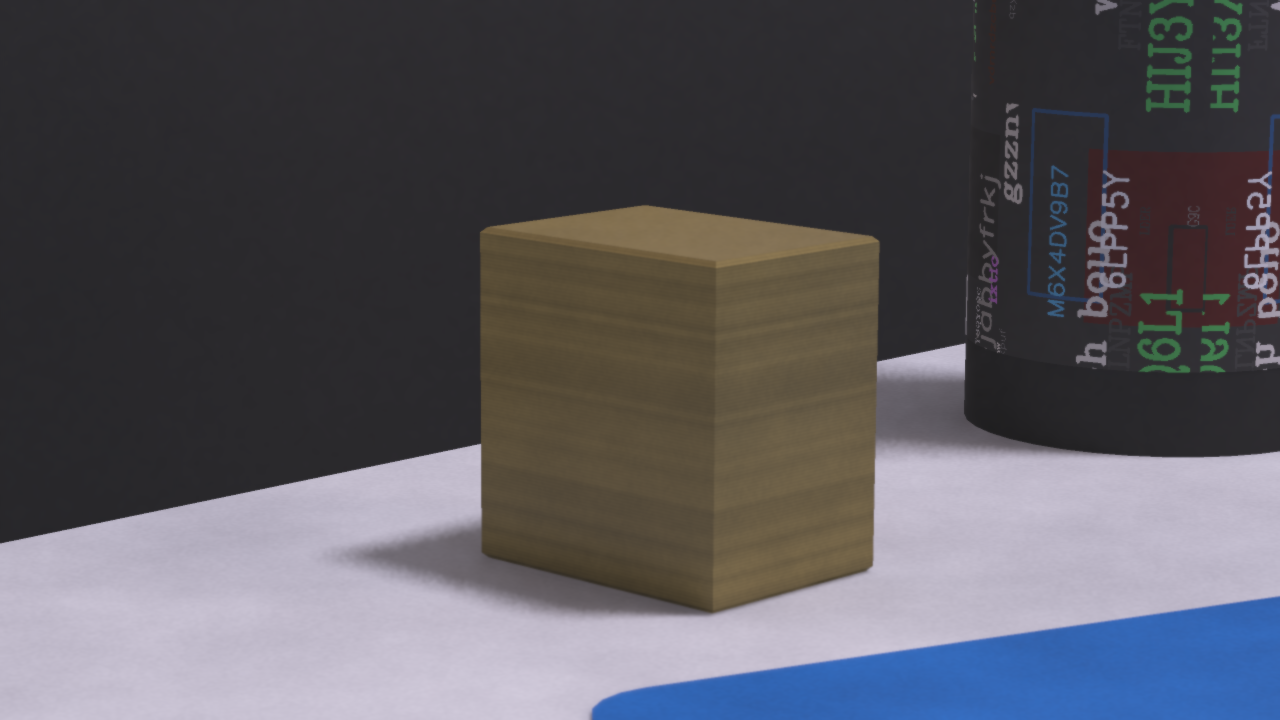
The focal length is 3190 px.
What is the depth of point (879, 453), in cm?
55.6
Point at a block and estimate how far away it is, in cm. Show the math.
Position in the image: (679, 402)
Endpoints: (481, 405), (875, 413)
Size in the image = sqrt((875 - 481)**2 + (413 - 405)**2) = 394 px
Actual size ~ 5.9 cm
Depth = focal length * actual size / size in the image = 3190 * 5.9 / 394 = 47.8 cm
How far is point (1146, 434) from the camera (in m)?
0.554
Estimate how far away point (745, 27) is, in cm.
85.6
